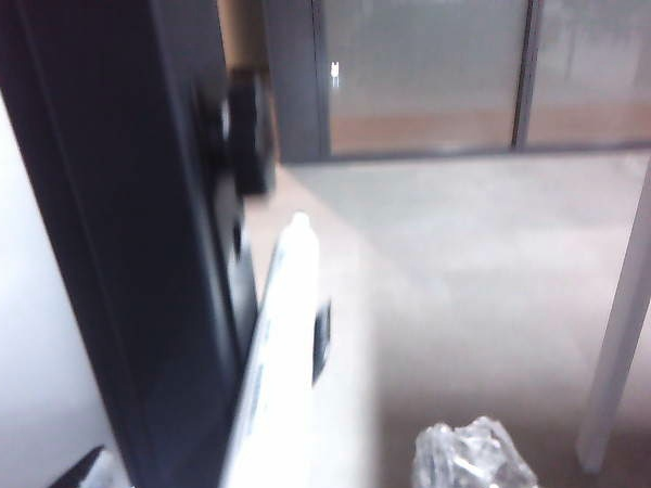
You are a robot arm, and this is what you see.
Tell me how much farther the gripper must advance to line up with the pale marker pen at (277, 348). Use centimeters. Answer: Something like 2.1 cm.
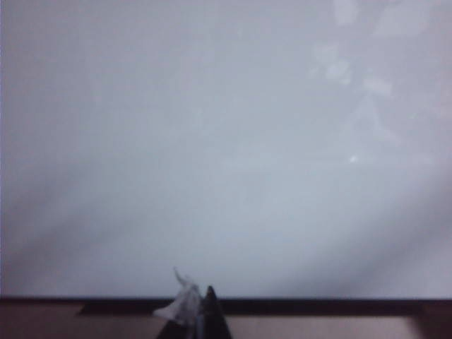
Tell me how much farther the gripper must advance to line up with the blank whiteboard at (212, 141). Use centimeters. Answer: Something like 36.4 cm.
